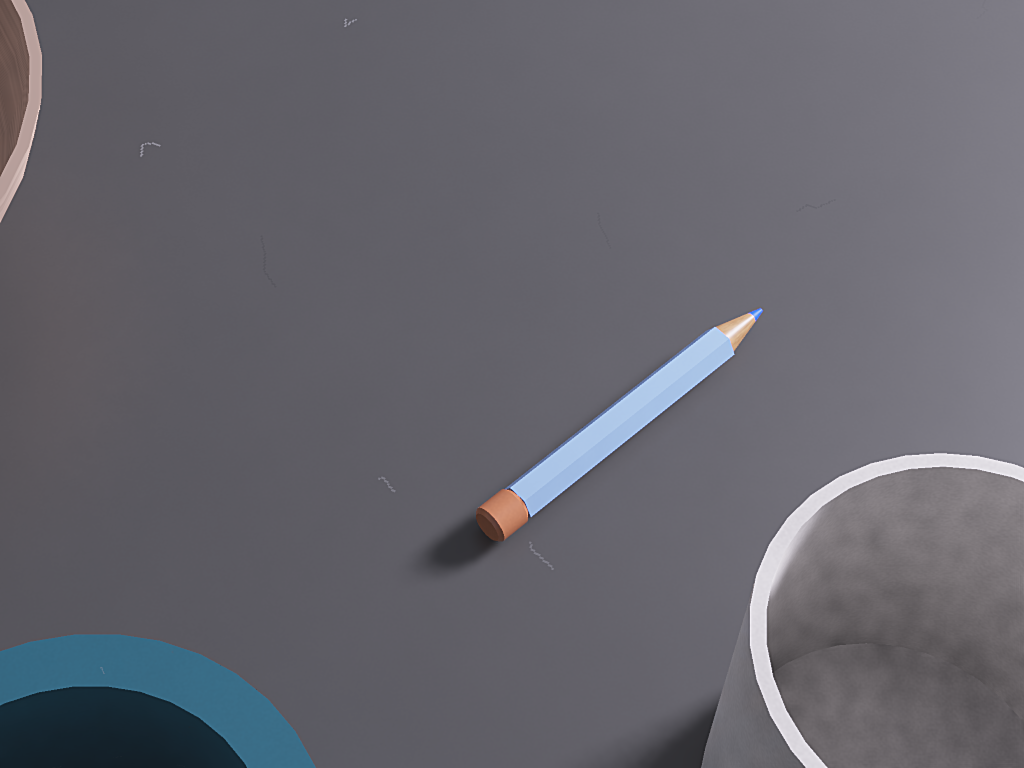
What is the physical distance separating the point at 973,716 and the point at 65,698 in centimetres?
19.6

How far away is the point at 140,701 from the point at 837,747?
15.1 centimetres

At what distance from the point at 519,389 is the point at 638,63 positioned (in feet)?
0.396

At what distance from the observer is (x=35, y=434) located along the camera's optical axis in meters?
0.427

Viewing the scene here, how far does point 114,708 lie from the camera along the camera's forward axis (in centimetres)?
34.6

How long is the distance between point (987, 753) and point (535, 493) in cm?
11.7

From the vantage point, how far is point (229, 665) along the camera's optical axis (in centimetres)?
39.3

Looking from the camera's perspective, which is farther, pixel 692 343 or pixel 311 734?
pixel 692 343

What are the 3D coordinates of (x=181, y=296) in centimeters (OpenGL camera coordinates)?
(-8.6, 2.3, -45.2)

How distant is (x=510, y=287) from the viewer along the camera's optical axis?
45.6cm

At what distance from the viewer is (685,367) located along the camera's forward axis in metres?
0.432

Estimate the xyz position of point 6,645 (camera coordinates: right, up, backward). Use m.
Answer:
(-0.115, -0.059, -0.394)

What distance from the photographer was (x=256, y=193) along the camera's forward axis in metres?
0.472

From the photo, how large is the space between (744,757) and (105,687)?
124mm

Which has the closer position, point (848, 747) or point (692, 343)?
point (848, 747)

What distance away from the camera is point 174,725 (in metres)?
0.346

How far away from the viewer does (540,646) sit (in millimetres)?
397

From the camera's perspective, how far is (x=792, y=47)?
50.9cm

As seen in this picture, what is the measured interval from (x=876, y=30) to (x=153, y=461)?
24.9 centimetres

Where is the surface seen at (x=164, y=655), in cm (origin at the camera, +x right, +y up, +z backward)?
(-6.8, -5.3, -34.1)

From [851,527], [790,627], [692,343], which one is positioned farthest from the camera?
[692,343]

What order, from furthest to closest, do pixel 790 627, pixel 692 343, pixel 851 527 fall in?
pixel 692 343, pixel 790 627, pixel 851 527
